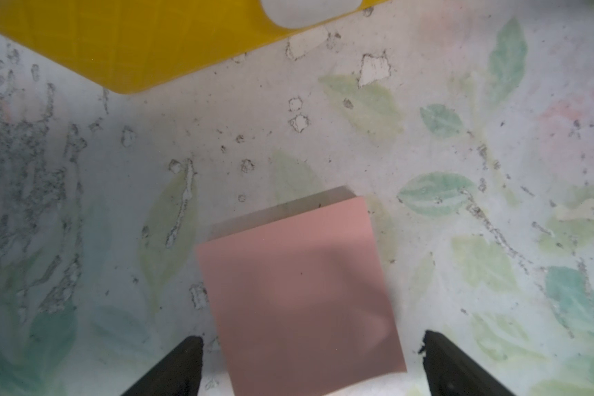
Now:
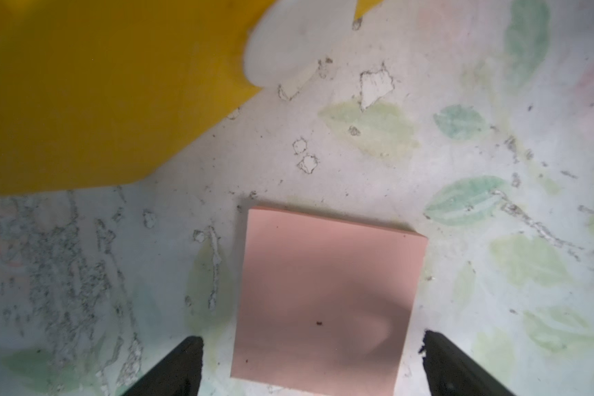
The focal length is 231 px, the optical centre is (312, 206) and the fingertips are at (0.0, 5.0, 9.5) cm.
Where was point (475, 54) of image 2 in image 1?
[463, 66]
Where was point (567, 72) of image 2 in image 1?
[535, 102]
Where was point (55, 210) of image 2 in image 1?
[28, 104]
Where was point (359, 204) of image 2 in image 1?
[339, 173]
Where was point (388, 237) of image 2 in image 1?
[359, 212]
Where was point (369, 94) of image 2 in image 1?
[368, 74]
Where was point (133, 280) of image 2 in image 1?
[92, 196]
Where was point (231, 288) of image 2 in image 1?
[195, 228]
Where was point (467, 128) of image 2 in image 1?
[447, 127]
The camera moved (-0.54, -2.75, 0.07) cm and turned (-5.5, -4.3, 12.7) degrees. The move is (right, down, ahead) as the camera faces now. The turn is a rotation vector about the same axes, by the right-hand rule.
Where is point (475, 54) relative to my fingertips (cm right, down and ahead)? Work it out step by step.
In image 1: (463, 66)
Lens distortion: small
Corrected for the turn = (463, 66) rotated by (5.5, 4.3, -12.7) degrees = (459, -11)
Disparity in y = -11 - 54 = -65 px
Pixels from centre = -11 - 206 = -217 px
Depth = (focal length * move down - pixels from centre * move ahead) / disparity = (231 * (-2.75) - (-217) * 0.07) / (-65) = (-635.25 - (-15.19)) / (-65) = -620.06 / (-65) = 9.5 cm
Right of the camera: about 6.8 cm
Down from the camera: about -5.9 cm
Offset = (right, down, depth) - fingertips = (6.8, -5.9, 9.5) - (0.0, 5.0, 9.5) = (6.8, -10.9, 0.0) cm
Would the fingertips close on that exact spot? no
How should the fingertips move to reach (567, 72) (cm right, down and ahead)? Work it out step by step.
In image 1: (535, 102)
Lens distortion: small
Corrected for the turn = (535, 102) rotated by (5.5, 4.3, -12.7) degrees = (551, 8)
Disparity in y = 8 - 72 = -64 px
Pixels from centre = 8 - 206 = -198 px
Depth = (focal length * move down - pixels from centre * move ahead) / disparity = (231 * (-2.75) - (-198) * 0.07) / (-64) = (-635.25 - (-13.86)) / (-64) = -621.39 / (-64) = 9.7 cm
Right of the camera: about 10.7 cm
Down from the camera: about -5.3 cm
Offset = (right, down, depth) - fingertips = (10.7, -5.3, 9.7) - (0.0, 5.0, 9.5) = (10.7, -10.3, 0.2) cm
Would the fingertips close on that exact spot? no
